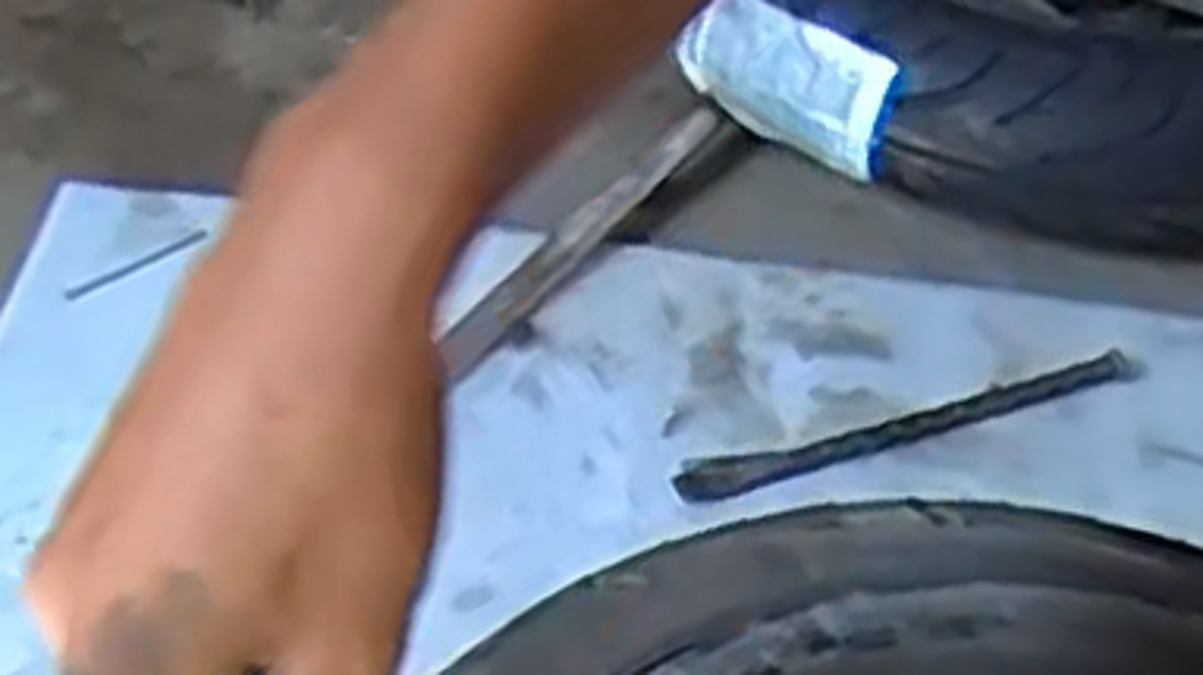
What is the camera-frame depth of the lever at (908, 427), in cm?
79.7
